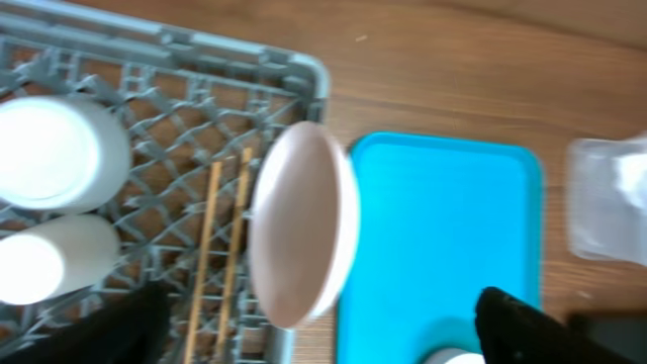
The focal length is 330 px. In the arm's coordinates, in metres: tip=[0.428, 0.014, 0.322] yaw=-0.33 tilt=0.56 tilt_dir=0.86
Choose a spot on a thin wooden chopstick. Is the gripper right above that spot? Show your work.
Thin wooden chopstick: at (212, 192)
Spot straight below the gripper: (265, 228)
Offset right in the picture ≈ -0.059 m
Offset up in the picture ≈ 0.039 m
Picture right, in the arm's axes = (cos(yaw), sin(yaw)) = (cos(-0.33), sin(-0.33)) = (0.946, -0.324)
Picture up, in the arm's axes = (-sin(yaw), cos(yaw)) = (0.324, 0.946)
Move = offset right × picture right + offset up × picture up = -0.059 × (0.946, -0.324) + 0.039 × (0.324, 0.946) = (-0.043, 0.056) m
New position = tip + move = (0.428, 0.014) + (-0.043, 0.056) = (0.385, 0.070) m
Distance to move = √((-0.043)² + 0.056²) = 0.071 m
Lined up (within 0.02 m)? 0.071 ≥ 0.02, so no
